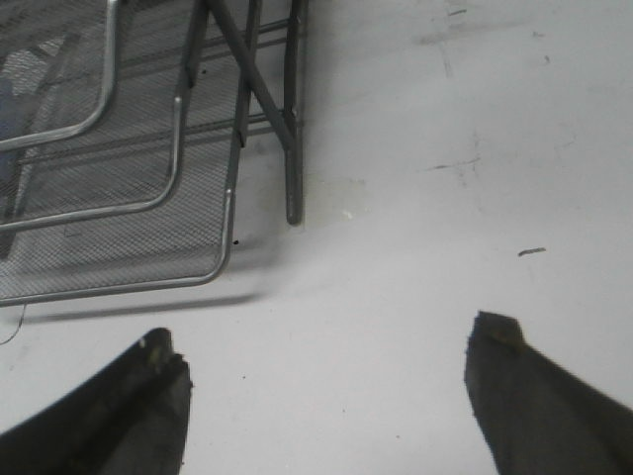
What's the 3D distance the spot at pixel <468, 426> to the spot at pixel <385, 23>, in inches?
12in
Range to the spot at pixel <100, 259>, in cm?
40cm
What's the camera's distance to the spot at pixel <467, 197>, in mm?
317mm
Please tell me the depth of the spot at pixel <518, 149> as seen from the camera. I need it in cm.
32cm
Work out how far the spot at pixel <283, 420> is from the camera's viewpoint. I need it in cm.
29cm
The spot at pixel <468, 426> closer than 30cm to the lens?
yes
